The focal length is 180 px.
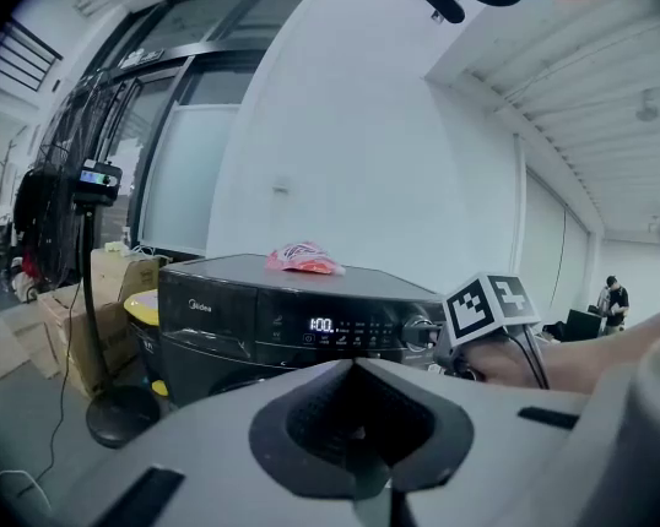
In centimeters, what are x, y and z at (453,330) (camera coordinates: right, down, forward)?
(13.4, 7.4, 17.0)

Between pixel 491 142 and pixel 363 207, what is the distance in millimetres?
1329

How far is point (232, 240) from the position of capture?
969 millimetres

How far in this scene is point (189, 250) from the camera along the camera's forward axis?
1258mm

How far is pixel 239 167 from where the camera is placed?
928mm

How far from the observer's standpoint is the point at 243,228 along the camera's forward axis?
3.185 ft

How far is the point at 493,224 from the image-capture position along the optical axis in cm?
112.0

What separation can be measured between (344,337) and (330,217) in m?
0.81

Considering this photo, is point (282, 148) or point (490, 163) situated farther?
point (490, 163)

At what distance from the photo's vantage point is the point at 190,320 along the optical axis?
0.27m

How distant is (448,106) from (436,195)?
0.78 metres

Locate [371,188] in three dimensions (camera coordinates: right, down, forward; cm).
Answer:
(23.1, -43.6, 100.4)

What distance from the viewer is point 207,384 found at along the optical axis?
0.915 feet

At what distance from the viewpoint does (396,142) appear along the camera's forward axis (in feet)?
3.23

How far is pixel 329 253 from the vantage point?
1028mm

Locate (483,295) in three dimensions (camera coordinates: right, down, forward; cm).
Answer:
(15.2, 3.2, 14.7)

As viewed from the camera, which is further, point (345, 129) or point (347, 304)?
point (345, 129)

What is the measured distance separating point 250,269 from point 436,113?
5.031 ft

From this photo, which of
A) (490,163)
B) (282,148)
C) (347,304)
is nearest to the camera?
(347,304)

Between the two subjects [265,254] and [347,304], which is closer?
[347,304]

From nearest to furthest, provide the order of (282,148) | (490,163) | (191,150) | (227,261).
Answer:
(227,261), (282,148), (490,163), (191,150)

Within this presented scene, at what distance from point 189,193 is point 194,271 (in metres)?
1.37

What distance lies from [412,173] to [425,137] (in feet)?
0.97
